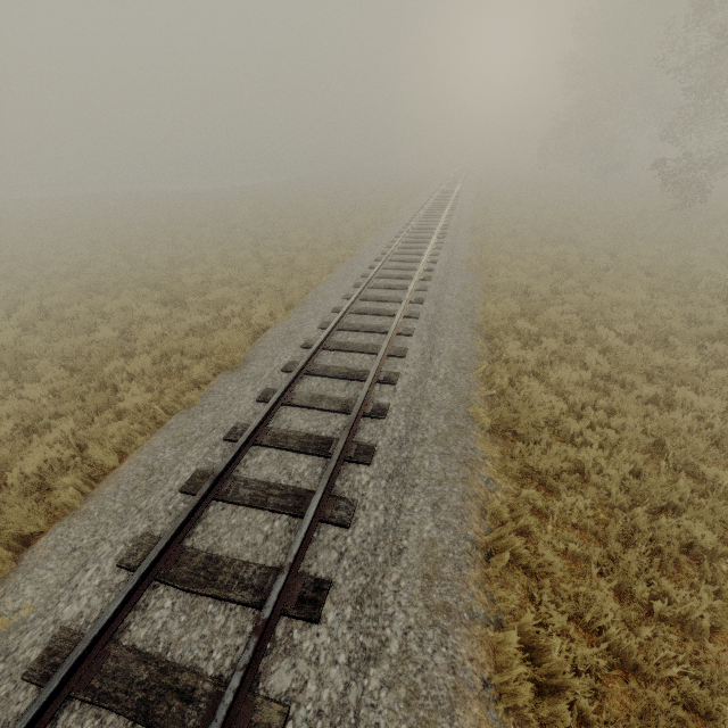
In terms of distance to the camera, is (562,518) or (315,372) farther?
(315,372)

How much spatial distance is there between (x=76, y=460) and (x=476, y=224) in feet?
64.5

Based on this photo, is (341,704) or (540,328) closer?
(341,704)

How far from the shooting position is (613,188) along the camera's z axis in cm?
3309

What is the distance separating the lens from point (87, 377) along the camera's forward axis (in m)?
8.47

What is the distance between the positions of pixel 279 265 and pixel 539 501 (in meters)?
13.6

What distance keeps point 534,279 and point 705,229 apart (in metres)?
12.1

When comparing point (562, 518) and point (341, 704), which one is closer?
point (341, 704)

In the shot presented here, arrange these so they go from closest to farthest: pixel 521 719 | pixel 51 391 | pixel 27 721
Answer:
pixel 27 721
pixel 521 719
pixel 51 391

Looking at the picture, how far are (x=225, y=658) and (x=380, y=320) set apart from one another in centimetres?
780

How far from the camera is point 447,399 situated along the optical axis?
277 inches

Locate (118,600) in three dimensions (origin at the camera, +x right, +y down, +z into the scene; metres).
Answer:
(-2.50, 2.41, 3.71)

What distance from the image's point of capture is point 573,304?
11.1 meters

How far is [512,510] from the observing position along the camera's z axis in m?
5.38

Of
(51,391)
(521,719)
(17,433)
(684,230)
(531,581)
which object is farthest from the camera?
(684,230)

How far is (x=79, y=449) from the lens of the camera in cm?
699

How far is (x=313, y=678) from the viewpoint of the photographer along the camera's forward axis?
3293mm

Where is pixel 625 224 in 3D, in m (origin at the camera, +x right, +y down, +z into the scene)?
(14.52, -7.75, 20.25)

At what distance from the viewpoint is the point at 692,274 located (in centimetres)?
1282

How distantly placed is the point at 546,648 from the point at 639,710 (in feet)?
2.71

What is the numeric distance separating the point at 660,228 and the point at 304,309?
64.5ft

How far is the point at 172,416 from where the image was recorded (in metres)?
7.27

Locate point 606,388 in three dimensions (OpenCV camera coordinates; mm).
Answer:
(5220, 526, 7824)
